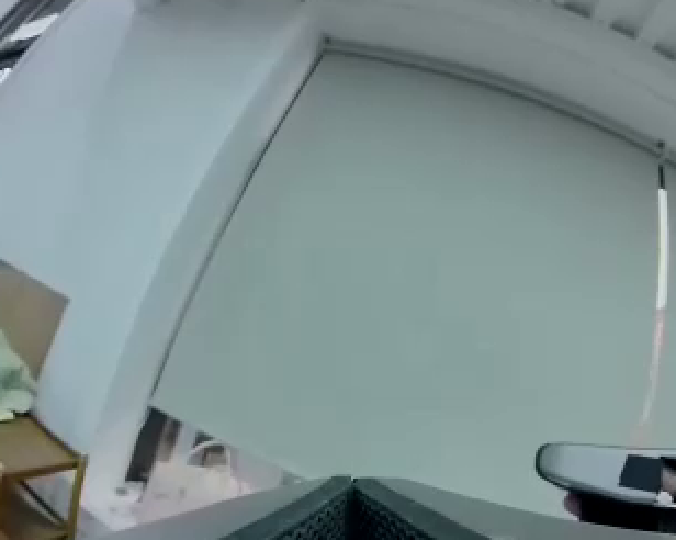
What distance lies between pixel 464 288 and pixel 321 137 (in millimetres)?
828

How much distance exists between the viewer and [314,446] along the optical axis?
0.954m

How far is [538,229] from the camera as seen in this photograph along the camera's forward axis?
112.1cm

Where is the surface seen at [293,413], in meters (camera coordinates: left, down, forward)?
(0.147, 0.459, 0.996)

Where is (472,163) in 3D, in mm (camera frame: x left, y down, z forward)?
(-521, -425, 1238)

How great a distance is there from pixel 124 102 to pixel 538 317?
1.940 meters

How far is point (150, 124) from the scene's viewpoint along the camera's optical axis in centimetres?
125.3

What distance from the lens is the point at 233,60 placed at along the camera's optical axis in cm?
132.5

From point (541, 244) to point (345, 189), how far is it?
2.443 feet

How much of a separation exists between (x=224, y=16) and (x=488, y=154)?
145.2 cm

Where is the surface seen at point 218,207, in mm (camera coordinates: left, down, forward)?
(446, -241, 1218)

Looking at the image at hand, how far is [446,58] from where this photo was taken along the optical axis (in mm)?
1406

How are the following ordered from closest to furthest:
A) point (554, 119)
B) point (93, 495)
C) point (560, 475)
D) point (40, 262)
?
1. point (560, 475)
2. point (93, 495)
3. point (40, 262)
4. point (554, 119)

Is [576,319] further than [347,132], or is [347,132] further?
[347,132]

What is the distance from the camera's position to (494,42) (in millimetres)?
1263

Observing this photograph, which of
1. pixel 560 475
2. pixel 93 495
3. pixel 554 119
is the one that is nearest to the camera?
pixel 560 475

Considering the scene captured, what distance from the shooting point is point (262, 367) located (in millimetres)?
1058

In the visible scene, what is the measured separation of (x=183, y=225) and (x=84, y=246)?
0.428 meters

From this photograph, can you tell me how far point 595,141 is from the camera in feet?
4.056

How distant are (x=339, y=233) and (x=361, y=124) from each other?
0.515 meters

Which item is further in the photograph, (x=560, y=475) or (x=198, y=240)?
(x=198, y=240)

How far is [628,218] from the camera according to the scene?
110.4cm

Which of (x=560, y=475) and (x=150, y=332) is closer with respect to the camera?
(x=560, y=475)
